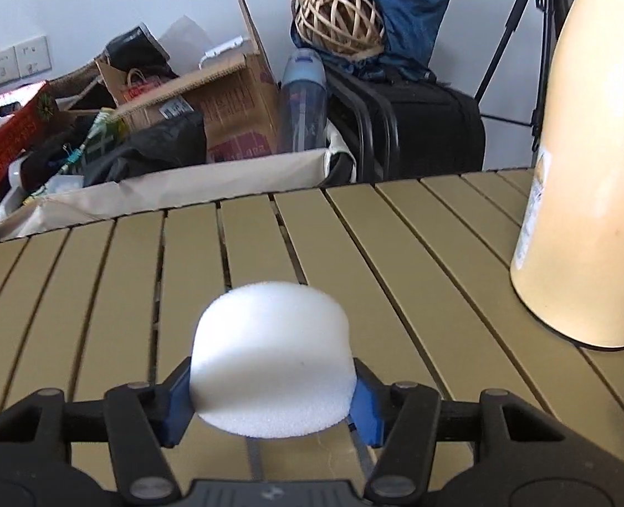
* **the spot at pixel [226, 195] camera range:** 491 mm.
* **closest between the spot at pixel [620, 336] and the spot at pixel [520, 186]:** The spot at pixel [620, 336].
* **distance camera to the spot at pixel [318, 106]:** 581 mm.
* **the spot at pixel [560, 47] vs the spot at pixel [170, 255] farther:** The spot at pixel [170, 255].
